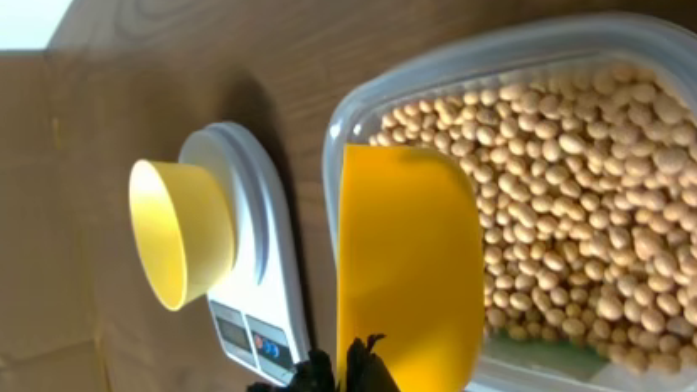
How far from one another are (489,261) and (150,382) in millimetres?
794

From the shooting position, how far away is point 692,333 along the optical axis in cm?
15.8

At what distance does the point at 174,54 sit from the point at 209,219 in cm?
23.4

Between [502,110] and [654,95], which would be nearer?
[654,95]

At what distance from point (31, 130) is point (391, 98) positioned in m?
1.08

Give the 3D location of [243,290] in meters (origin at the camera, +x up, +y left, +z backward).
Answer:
(-0.078, 0.087, -0.447)

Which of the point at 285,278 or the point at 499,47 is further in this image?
the point at 285,278

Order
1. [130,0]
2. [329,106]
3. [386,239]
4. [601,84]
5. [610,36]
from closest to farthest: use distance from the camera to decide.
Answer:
[386,239] < [610,36] < [601,84] < [329,106] < [130,0]

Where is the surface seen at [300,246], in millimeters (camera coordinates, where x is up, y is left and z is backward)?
(-38, 37, -415)

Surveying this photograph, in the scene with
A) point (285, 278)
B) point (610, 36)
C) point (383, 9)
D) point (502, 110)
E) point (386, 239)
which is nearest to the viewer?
point (386, 239)

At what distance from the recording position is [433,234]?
4.77 inches

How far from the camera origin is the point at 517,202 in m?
0.20

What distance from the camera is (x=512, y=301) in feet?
0.67

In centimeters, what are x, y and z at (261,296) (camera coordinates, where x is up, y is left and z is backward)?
(-8.0, 6.9, -42.9)

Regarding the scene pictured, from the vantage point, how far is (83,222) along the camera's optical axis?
104.3 centimetres

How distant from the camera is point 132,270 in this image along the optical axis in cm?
81.8

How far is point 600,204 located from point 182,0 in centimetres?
44.7

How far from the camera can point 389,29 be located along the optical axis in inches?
11.90

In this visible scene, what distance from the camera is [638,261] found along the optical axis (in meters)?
0.17

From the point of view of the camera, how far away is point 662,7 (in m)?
0.20

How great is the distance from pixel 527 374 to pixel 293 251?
9.74 inches

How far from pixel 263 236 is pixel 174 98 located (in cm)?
24.6

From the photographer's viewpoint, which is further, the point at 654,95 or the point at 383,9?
the point at 383,9
